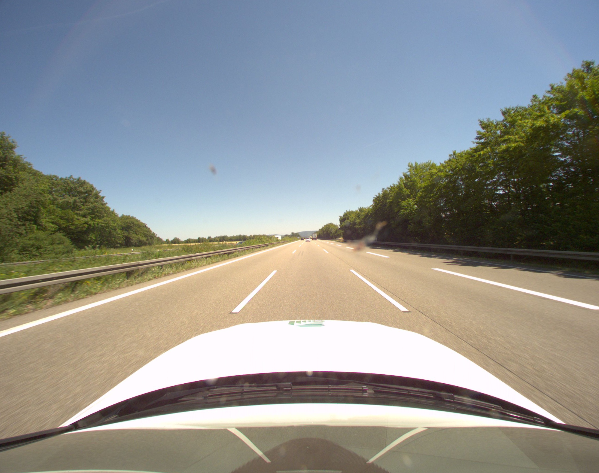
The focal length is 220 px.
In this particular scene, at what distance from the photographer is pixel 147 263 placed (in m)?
9.39

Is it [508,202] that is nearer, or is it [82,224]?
[508,202]

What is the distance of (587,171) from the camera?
10.7 metres

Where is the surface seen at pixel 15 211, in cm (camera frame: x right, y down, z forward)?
(-3334, -275, 2594)

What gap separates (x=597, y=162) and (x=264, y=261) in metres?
16.5

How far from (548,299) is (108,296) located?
11048 mm

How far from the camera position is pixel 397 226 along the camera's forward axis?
30543mm

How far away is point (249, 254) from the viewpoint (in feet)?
72.1

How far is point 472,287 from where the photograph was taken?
6503 mm

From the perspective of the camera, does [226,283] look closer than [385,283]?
No

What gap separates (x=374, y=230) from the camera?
1751 inches

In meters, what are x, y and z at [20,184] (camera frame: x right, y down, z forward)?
(-33.26, -5.84, 26.30)

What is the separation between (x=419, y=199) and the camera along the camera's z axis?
74.9 ft

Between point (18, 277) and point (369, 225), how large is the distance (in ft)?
149

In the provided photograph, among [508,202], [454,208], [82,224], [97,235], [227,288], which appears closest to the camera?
[227,288]

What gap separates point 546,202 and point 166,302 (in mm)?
18659

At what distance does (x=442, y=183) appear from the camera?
64.4 ft

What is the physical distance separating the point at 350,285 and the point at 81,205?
69.8m

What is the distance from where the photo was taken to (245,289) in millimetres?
6739

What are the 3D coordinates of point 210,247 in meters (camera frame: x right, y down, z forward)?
(-6.80, 0.92, 16.42)

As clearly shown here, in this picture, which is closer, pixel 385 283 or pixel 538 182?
pixel 385 283

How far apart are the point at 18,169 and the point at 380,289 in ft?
144

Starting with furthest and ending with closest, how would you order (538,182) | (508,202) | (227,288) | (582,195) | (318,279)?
(508,202)
(538,182)
(582,195)
(318,279)
(227,288)
